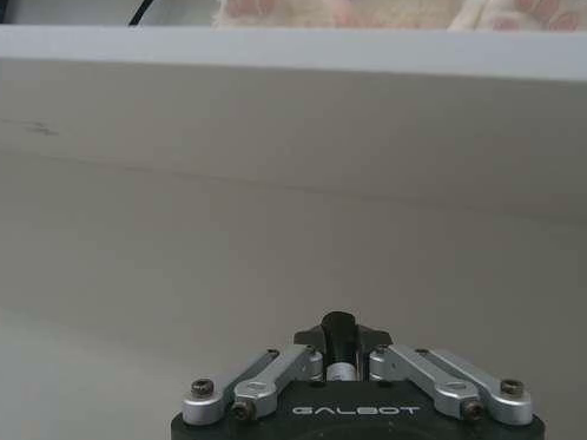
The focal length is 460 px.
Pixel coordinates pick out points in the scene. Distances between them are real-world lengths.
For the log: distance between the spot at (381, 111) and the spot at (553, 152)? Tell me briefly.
Roughly 85 millimeters.
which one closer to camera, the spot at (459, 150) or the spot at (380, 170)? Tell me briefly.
The nearer one is the spot at (459, 150).
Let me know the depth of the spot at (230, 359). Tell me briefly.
The depth is 414 millimeters.
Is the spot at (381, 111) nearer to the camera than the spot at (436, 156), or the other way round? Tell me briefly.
The spot at (381, 111) is closer to the camera.
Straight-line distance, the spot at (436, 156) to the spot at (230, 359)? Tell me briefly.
That's roughly 266 millimeters.
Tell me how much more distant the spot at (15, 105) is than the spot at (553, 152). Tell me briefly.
109 millimeters.
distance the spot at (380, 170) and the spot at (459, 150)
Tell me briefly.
The distance is about 72 millimeters.
